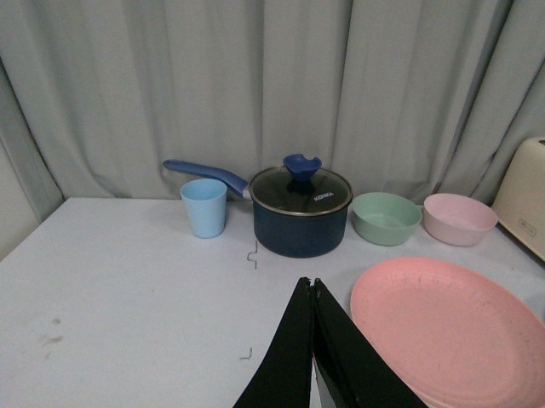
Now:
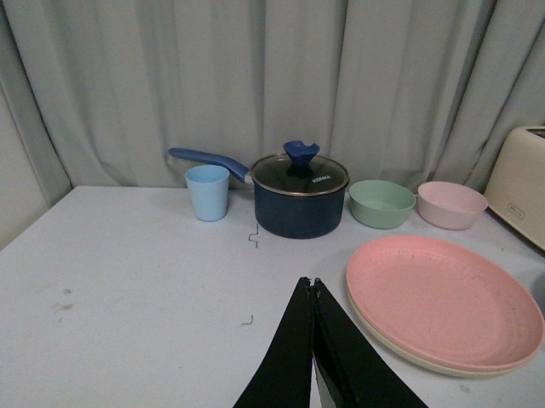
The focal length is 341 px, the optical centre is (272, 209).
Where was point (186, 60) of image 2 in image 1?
[179, 70]
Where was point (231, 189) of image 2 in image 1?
[228, 201]
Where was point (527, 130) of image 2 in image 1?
[539, 142]
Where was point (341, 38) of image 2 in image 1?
[344, 46]
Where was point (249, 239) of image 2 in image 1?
[248, 258]
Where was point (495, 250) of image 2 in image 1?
[504, 269]
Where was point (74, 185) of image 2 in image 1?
[66, 197]
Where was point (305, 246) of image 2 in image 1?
[306, 266]
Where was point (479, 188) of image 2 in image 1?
[487, 199]
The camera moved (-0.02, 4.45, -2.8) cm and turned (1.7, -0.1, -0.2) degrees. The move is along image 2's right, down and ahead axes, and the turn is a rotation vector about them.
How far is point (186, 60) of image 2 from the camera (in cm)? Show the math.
Match in image 1: (179, 70)
Lens distortion: small
Corrected for the turn = (179, 70) rotated by (-1.7, 0.1, 0.2) degrees = (181, 81)
Parallax in y = 81 - 60 = 21 px
Pixels from centre = 81 - 209 = -128 px
Depth = (focal length * move down - pixels from centre * move ahead) / parallax = (341 * 4.45 - (-128) * (-2.8)) / 21 = (1517.45 - 358.4) / 21 = 1159.05 / 21 = 55.2 cm
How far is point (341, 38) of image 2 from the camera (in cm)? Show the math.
Match in image 1: (344, 46)
Lens distortion: small
Corrected for the turn = (344, 46) rotated by (-1.7, 0.1, 0.2) degrees = (344, 58)
Parallax in y = 58 - 38 = 20 px
Pixels from centre = 58 - 209 = -151 px
Depth = (focal length * move down - pixels from centre * move ahead) / parallax = (341 * 4.45 - (-151) * (-2.8)) / 20 = (1517.45 - 422.8) / 20 = 1094.65 / 20 = 54.7 cm
